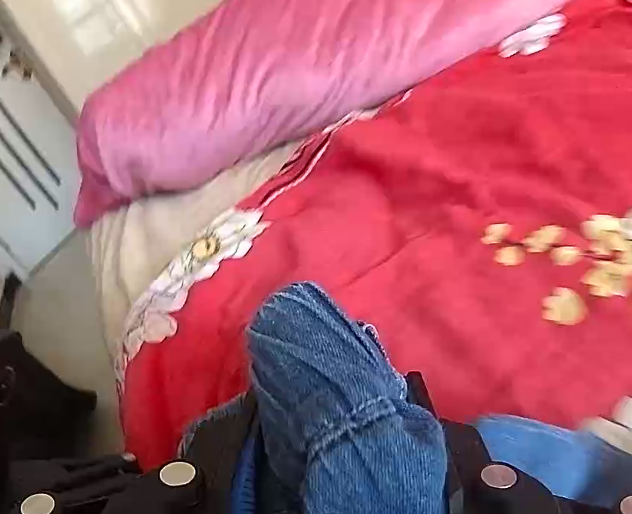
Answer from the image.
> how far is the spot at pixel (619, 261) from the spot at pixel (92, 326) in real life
172.6 cm
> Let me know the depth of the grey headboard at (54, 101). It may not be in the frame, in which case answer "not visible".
not visible
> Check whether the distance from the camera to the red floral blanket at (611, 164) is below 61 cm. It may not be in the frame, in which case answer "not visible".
yes
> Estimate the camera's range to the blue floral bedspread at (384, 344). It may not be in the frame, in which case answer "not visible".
not visible
